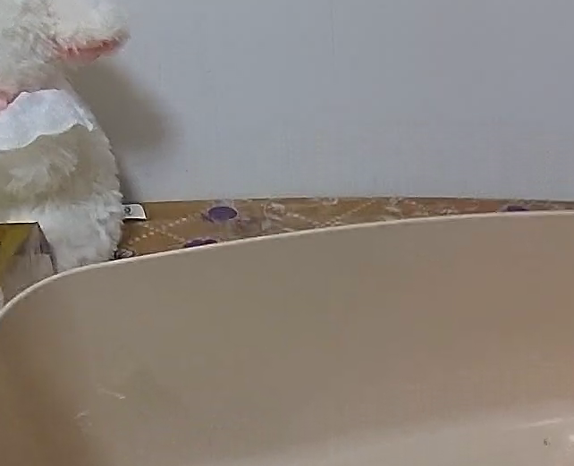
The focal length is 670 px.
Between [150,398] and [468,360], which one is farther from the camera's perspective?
[468,360]

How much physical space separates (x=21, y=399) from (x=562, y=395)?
0.857ft

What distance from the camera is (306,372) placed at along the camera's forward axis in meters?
0.279

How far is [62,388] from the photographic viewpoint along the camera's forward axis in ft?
0.778

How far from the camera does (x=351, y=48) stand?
0.504 meters

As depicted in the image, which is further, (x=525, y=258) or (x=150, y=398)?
(x=525, y=258)

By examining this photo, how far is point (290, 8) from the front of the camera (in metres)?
0.485

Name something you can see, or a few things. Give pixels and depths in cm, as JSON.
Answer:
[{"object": "beige bin", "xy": [425, 291], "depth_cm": 27.8}]

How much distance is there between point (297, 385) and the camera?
0.282 meters

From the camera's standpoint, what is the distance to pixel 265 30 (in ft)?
1.610

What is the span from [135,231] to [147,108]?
9.7 cm

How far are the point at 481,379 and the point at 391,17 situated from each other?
0.985 feet

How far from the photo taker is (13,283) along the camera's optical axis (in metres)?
0.346

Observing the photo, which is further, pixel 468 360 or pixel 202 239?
pixel 202 239

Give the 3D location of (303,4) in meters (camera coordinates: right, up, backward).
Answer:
(0.016, 0.172, -0.484)

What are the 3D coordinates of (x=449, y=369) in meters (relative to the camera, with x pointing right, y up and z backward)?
(0.076, -0.061, -0.299)

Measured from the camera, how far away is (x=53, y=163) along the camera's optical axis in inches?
15.33

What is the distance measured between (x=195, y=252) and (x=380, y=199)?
34.3 centimetres
